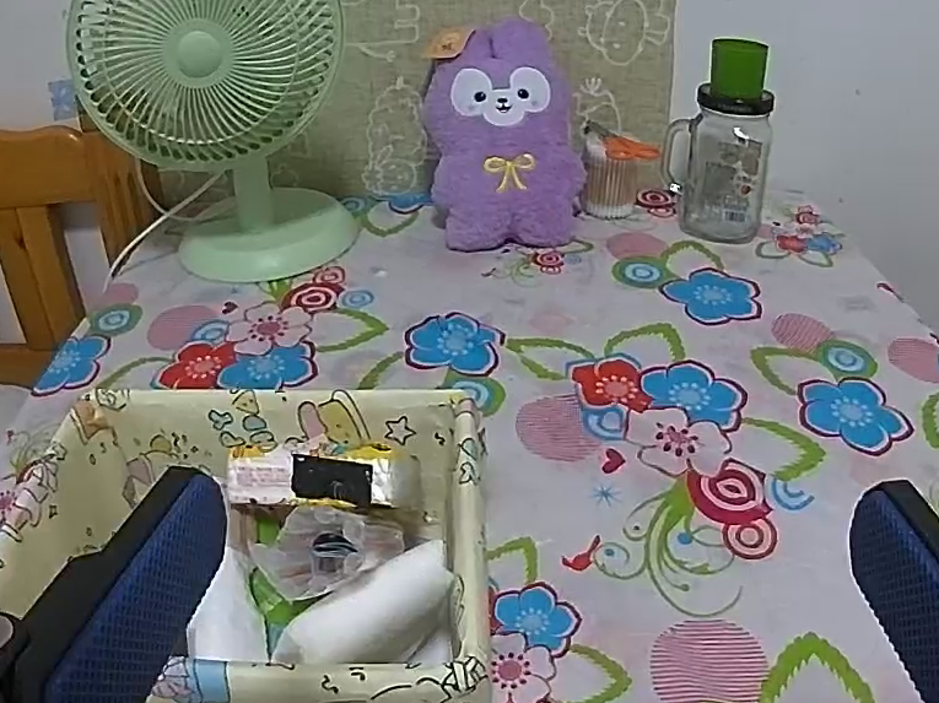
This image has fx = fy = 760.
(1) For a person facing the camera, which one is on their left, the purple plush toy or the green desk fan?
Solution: the purple plush toy
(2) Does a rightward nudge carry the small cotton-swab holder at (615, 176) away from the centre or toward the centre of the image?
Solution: away from the centre
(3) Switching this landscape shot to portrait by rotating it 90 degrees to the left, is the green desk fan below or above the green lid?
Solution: below
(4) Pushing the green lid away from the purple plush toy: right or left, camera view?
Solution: right
